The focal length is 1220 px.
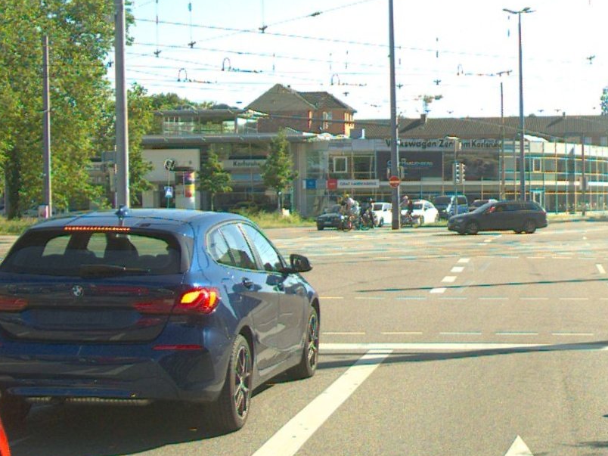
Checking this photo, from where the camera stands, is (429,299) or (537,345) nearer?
(537,345)

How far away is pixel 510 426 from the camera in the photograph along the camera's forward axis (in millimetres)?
8509

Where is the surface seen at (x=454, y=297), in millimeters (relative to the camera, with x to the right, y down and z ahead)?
(2541, 1138, 20672)

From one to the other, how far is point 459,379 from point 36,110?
7084cm

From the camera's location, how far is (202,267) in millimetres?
8209

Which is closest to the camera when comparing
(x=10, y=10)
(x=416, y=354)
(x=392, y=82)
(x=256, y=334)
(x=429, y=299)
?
(x=256, y=334)

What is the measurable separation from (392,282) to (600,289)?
4.43m

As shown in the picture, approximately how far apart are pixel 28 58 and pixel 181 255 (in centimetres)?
7542

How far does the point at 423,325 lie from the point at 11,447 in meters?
11.2

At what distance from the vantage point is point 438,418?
8.95 meters

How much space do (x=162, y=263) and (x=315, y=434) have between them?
1.53m

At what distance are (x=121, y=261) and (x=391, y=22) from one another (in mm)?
57714

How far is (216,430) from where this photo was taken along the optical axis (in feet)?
27.4

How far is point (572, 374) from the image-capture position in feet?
36.5

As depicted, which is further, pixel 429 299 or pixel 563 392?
pixel 429 299

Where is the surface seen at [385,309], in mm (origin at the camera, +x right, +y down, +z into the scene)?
(1214, 1168, 18281)

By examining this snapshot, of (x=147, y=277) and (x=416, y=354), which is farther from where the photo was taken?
(x=416, y=354)

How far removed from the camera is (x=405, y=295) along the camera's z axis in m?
21.4

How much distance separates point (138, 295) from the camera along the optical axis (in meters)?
7.86

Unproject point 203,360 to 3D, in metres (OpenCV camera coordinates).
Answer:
(-0.62, 0.80, 7.94)

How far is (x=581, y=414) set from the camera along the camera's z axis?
29.7 ft

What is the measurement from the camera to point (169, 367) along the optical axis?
785cm

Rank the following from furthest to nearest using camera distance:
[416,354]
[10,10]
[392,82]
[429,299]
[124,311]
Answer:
[10,10]
[392,82]
[429,299]
[416,354]
[124,311]
